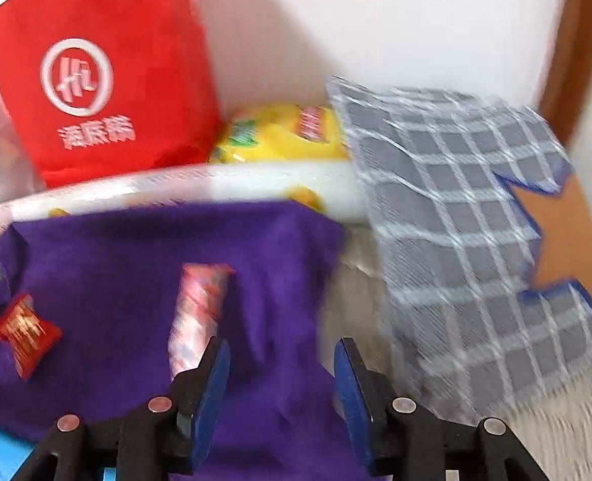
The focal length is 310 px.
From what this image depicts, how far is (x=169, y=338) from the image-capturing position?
0.667ft

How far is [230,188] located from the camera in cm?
25.7

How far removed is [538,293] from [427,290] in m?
0.128

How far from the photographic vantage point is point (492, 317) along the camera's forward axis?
18.4 centimetres

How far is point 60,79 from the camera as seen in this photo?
204 millimetres

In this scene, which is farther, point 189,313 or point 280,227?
point 280,227

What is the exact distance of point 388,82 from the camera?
0.346m

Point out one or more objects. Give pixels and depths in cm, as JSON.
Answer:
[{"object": "purple cloth", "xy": [143, 287], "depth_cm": 23.2}]

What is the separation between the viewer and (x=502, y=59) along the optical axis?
0.300 metres

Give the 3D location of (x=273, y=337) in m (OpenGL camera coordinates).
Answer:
(-0.014, -0.061, -0.189)

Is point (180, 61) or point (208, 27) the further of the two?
point (208, 27)

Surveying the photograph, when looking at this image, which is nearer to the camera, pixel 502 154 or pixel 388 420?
pixel 388 420

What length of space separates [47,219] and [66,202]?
3.2cm

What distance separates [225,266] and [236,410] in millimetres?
113

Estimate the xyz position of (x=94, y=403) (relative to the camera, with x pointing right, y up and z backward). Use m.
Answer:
(-0.141, -0.112, -0.163)

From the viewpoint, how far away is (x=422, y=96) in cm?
31.1

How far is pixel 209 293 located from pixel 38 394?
0.554 feet

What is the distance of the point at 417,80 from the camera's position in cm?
34.2
